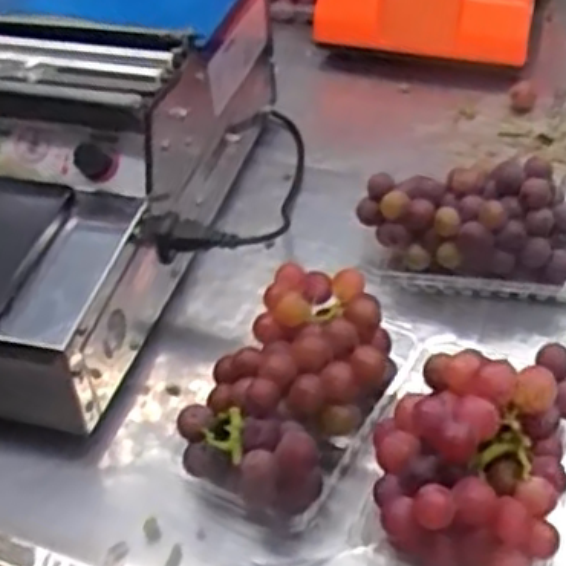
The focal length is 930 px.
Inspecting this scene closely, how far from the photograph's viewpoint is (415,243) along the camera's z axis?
75.4 cm

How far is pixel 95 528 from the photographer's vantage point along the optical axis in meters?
0.622

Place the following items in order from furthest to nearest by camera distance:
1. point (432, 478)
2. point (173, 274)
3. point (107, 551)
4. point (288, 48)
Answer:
point (288, 48)
point (173, 274)
point (107, 551)
point (432, 478)

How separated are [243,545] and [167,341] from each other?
19.6cm

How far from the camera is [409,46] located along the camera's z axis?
3.524 ft

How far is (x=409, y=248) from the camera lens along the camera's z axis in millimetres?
758

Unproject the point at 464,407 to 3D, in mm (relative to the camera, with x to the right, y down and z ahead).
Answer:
(107, 73, 546)

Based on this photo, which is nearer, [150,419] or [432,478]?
[432,478]

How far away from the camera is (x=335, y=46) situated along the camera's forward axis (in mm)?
1090

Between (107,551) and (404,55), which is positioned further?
(404,55)

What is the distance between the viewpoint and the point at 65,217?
702 millimetres

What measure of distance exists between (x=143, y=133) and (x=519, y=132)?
425 millimetres

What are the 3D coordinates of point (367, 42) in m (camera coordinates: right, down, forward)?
(0.101, -0.288, 1.088)

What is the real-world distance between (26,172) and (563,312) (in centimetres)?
43.6

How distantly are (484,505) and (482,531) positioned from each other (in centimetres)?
2.5

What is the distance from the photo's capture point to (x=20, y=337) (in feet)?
1.977

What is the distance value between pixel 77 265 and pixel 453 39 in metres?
0.577

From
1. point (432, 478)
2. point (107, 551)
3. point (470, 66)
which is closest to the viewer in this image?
point (432, 478)

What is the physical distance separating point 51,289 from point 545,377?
0.337 metres

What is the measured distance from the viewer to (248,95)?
951 mm

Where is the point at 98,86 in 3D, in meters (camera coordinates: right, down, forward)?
(-0.143, -0.152, 0.717)

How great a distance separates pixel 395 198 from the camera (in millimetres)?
755
